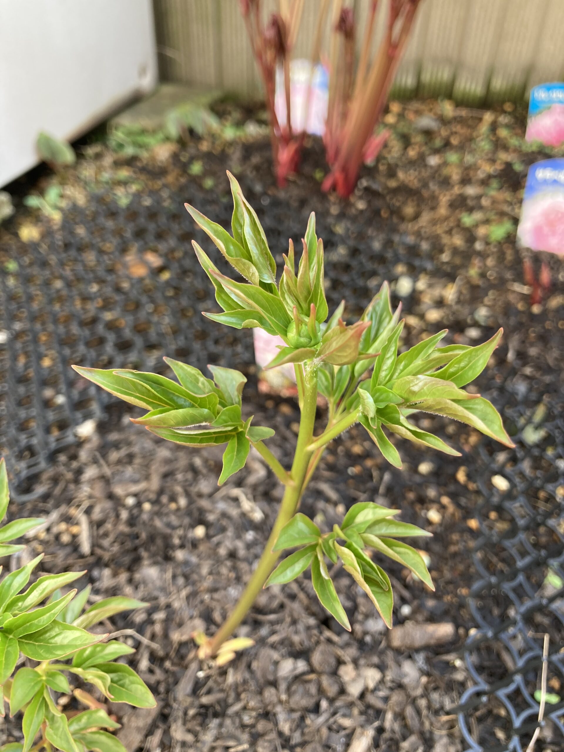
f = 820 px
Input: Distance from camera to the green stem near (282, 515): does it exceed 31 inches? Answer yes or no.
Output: No
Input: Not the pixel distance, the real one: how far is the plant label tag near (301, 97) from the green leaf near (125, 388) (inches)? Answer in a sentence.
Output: The plant label tag near (301, 97) and the green leaf near (125, 388) are 28.5 inches apart.
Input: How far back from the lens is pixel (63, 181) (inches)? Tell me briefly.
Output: The image puts pixel (63, 181) at a depth of 40.6 inches.
